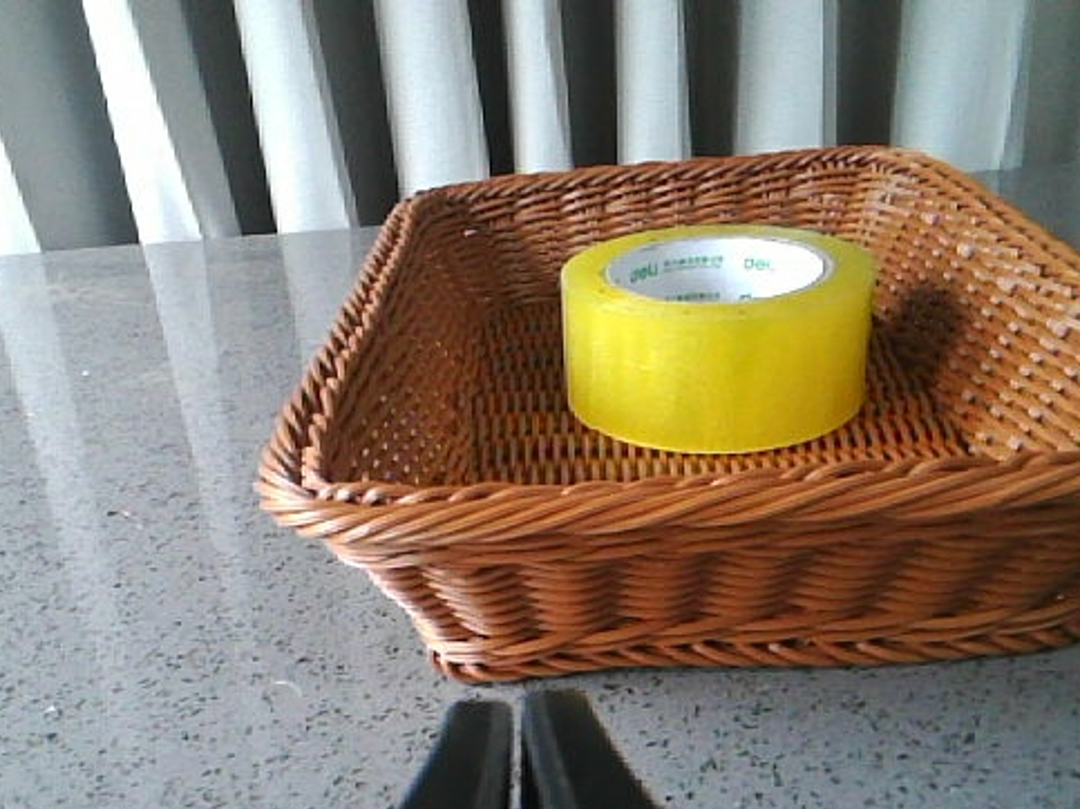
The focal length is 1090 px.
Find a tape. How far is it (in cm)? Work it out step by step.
Pixel: (718, 336)
Edge pixels: (564, 339), (868, 339)
Span in pixels = 868 - 564 = 304 px
True span ≈ 10.7 cm
Distance = focal length * true span / span in pixels = 1090 * 10.7 / 304 = 38.4 cm
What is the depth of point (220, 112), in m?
0.733
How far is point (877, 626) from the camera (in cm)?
27.9
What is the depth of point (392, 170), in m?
0.768
